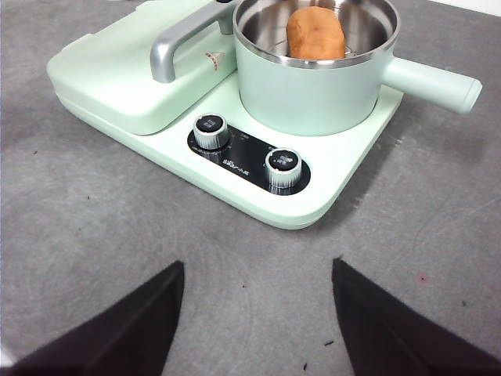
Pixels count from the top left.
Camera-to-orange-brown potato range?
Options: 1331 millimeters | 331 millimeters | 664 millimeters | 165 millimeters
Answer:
331 millimeters
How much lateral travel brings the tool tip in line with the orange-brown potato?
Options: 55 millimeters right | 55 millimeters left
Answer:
55 millimeters right
